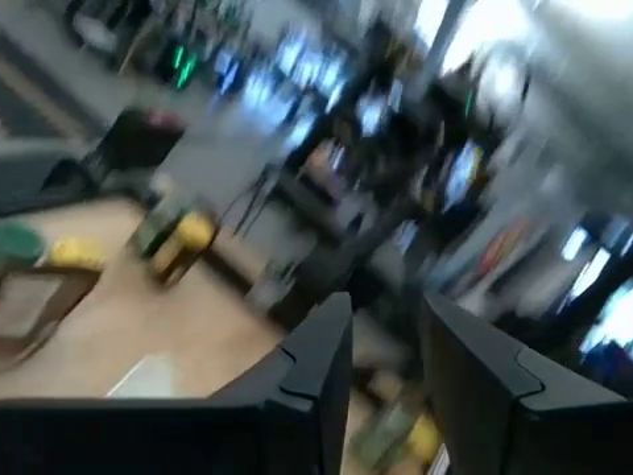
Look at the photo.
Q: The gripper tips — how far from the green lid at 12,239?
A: 15.0 in
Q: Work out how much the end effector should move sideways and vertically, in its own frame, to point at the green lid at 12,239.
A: left by 11.4 in; down by 2.6 in
